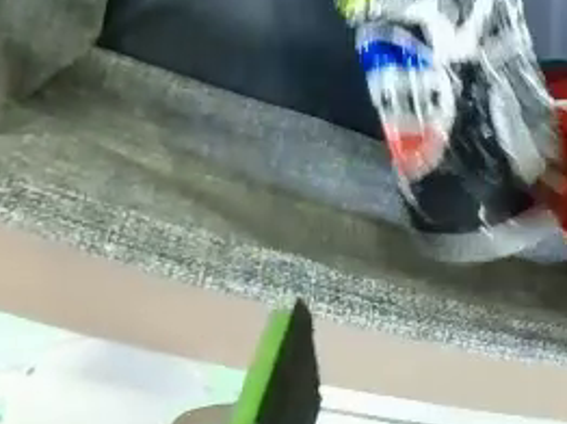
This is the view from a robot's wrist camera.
**distance camera point (232, 35)
(Unit: mm)**
278 mm

**Give the depth of point (76, 414) relative to the camera. (Unit: mm)**
474 mm

**Depth comparison between point (505, 373) and point (198, 117): which is farther?**
point (505, 373)

**Less than 300 mm between the lens and point (262, 275)?**
yes

**What is the distance between point (217, 139) and point (198, 117), measured point to point? (Unit: mm)**
11 mm

